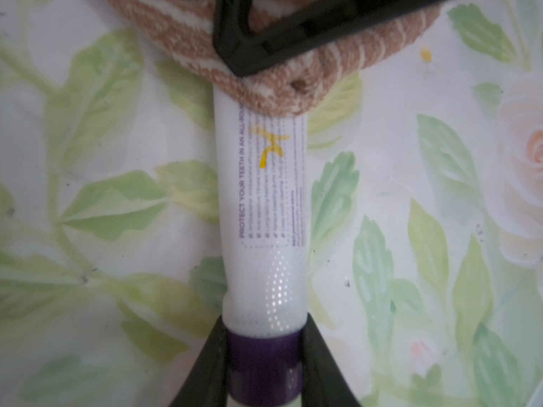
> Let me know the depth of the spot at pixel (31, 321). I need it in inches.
Approximately 3.3 inches
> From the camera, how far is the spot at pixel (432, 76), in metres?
Approximately 0.129 metres
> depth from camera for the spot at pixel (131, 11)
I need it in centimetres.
Approximately 8.6 centimetres
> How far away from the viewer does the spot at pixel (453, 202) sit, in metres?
Approximately 0.127 metres
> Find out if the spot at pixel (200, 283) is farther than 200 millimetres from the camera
No
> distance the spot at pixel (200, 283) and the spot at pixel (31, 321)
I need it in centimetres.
Approximately 5.8 centimetres
